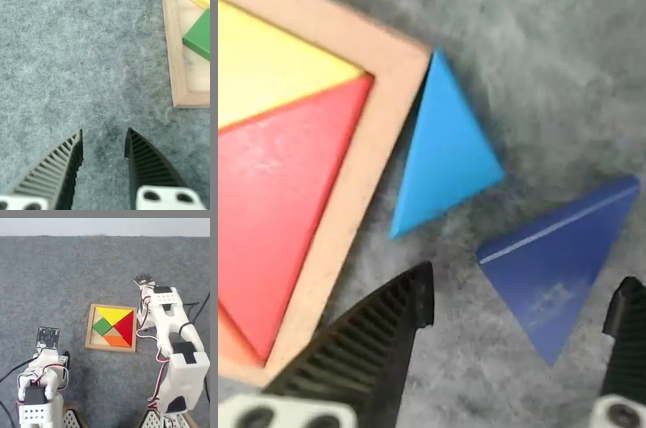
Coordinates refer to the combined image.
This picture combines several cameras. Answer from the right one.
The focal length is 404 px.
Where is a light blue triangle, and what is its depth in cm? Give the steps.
Position in the image: (443, 151)
Endpoints: (411, 143), (500, 165)
Apparent size = sqrt((500 - 411)^2 + (165 - 143)^2) = 92 px
True size: about 2.3 cm
Depth = focal length * true size / apparent size = 404 * 2.3 / 92 = 10.1 cm
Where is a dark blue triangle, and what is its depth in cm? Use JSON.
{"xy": [560, 259], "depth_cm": 11.6}
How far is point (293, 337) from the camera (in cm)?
12.9
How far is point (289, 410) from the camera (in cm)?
7.1
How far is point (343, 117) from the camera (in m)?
0.098
